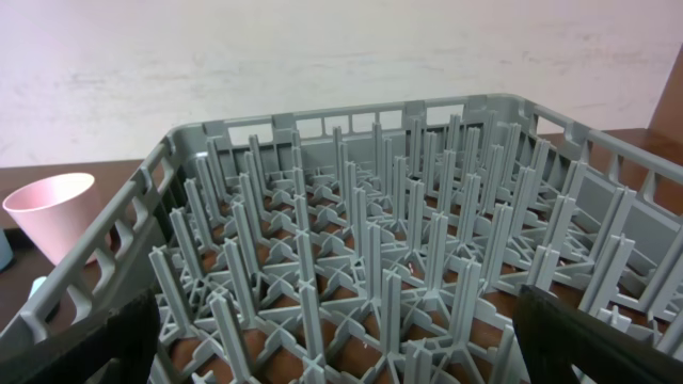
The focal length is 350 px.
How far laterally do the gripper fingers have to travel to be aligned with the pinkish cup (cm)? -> Should be 27.2 cm left.
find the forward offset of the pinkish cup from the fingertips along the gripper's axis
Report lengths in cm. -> 21.6 cm more.
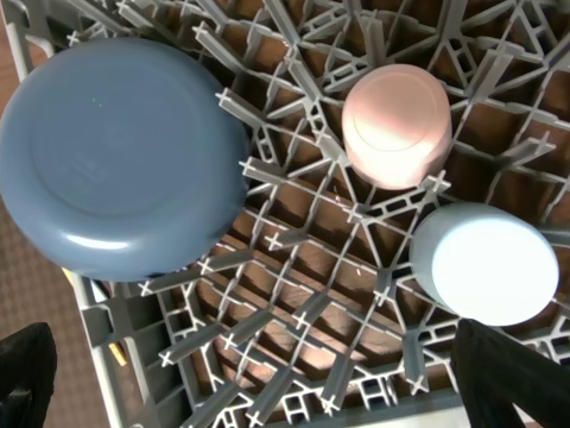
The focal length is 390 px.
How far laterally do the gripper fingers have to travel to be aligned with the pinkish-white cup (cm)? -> Should be 7.5 cm right.
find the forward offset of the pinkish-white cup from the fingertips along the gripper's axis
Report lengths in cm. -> 14.2 cm more.
